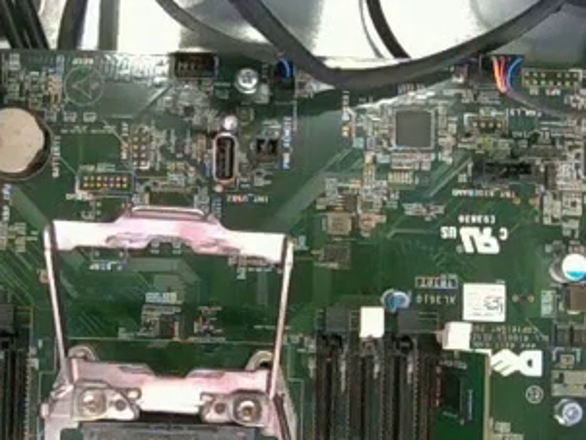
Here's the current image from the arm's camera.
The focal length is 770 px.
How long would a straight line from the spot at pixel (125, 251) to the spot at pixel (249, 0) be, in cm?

8.2

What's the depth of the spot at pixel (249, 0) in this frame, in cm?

19.6

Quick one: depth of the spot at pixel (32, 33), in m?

0.248

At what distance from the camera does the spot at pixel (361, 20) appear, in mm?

260

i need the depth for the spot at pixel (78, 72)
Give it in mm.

237

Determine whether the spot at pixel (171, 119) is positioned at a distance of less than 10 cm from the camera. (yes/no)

no

